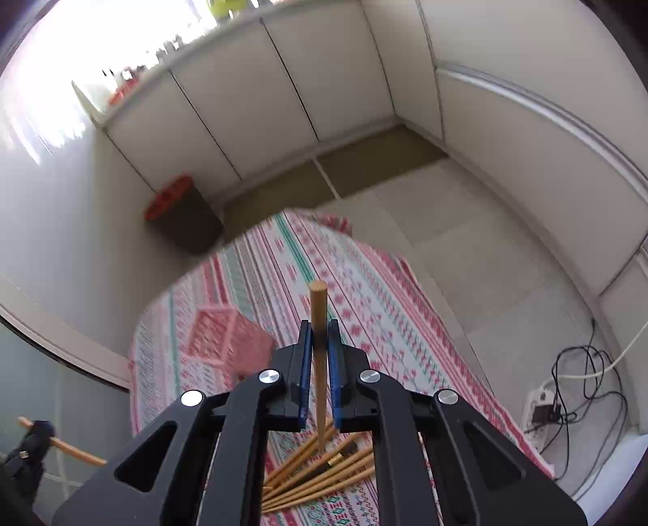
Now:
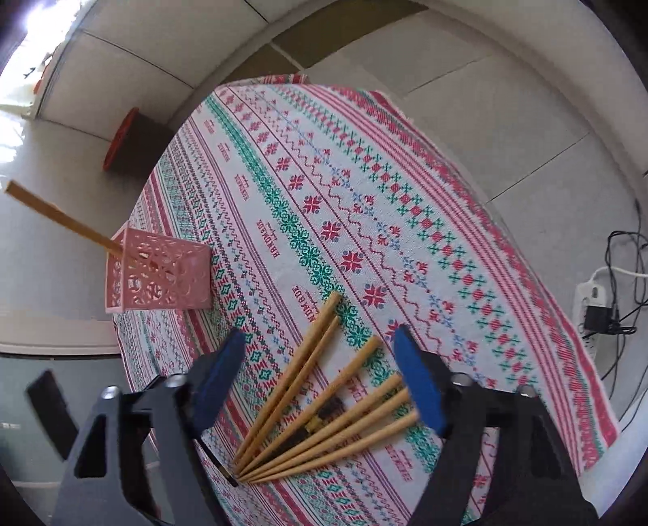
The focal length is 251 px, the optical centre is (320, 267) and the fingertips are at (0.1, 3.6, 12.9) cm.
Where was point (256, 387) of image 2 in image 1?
[293, 436]
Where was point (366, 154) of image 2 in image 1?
[392, 306]
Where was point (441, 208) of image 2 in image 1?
[428, 343]
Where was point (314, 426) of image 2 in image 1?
[334, 460]
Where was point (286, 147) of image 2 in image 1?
[342, 288]
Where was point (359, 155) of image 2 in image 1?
[388, 306]
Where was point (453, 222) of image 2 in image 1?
[433, 351]
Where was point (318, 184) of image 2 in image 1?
[361, 319]
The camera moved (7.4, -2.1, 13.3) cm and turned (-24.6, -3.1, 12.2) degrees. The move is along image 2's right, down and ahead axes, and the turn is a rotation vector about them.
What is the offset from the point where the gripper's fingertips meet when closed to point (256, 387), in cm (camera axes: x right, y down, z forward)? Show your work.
In image 1: (293, 436)
Lens distortion: too large to triangulate
Depth ≈ 20.7 cm
Right of the camera ≈ -5.9 cm
Down from the camera ≈ 11.1 cm
Offset = (right, down, depth) − fingertips = (-5.9, 11.1, 20.7) − (0.1, 3.6, 12.9) = (-6.0, 7.5, 7.8) cm
Between the fingers? no
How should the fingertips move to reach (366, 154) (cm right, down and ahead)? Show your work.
In image 1: (392, 306)
Lens distortion: small
With the camera's turn undone = (392, 306) rotated by (24.6, 3.1, -12.2) degrees = (405, 178)
Shift in x = 405 − 366 = 39 px
Pixels from centre = 405 − 320 = 85 px
Depth = (focal length × move right − pixels from centre × move ahead) / shift = (251 × 7.4 − 85 × 13.3) / 39 = (1857.4 − 1130.5) / 39 = 726.9 / 39 = 18.6 cm
Right of the camera ≈ 3.8 cm
Down from the camera ≈ -9.3 cm
Offset = (right, down, depth) − fingertips = (3.8, -9.3, 18.6) − (0.1, 3.6, 12.9) = (3.7, -12.9, 5.7) cm
Between the fingers? no
